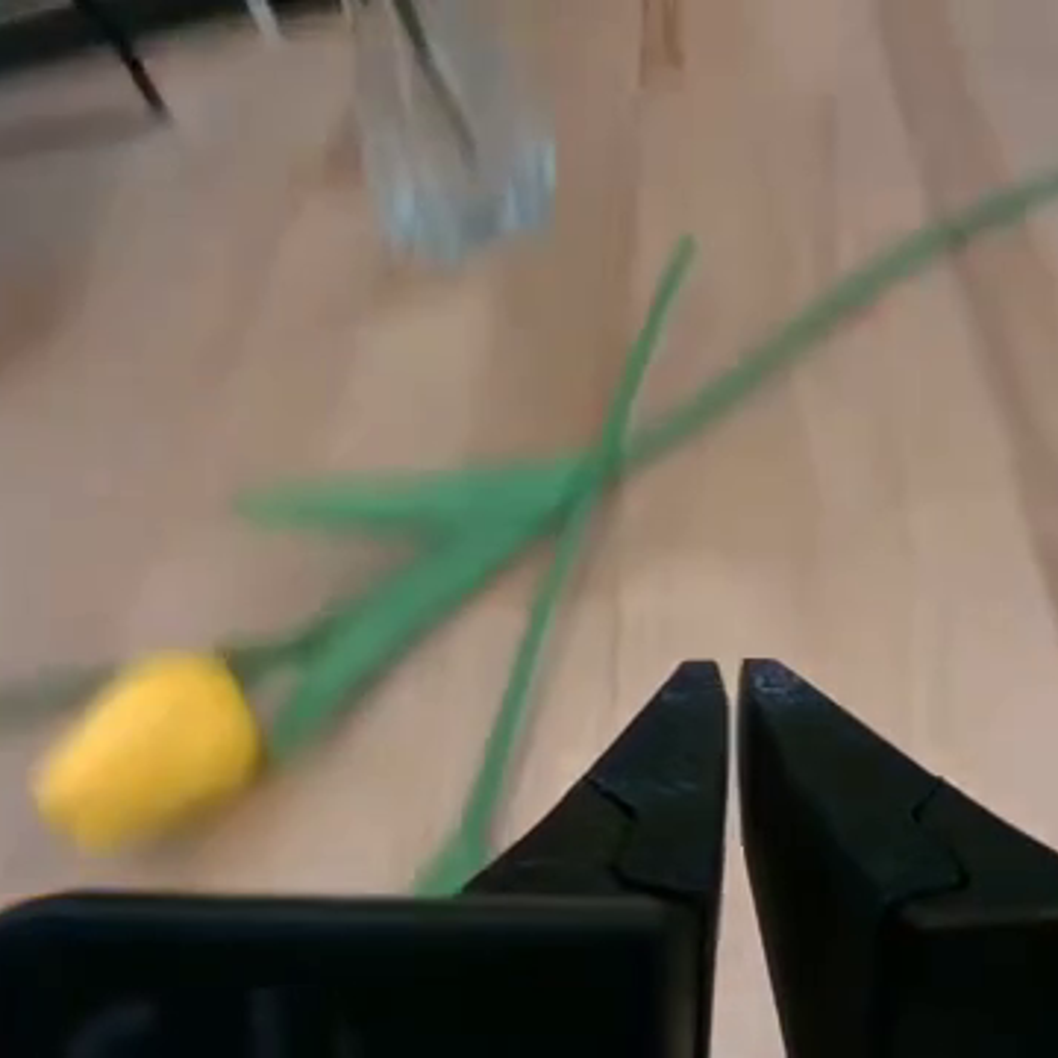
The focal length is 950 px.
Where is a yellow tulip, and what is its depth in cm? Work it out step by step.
Position in the image: (145, 747)
Endpoints: (108, 686), (179, 828)
Size in the image = √((179 - 108)² + (828 - 686)²) = 159 px
Actual size ≈ 3.4 cm
Distance from the camera = focal length × actual size / size in the image = 950 × 3.4 / 159 = 20.3 cm
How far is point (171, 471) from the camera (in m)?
0.30
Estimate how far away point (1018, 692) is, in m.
0.19
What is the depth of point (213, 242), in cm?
39.0
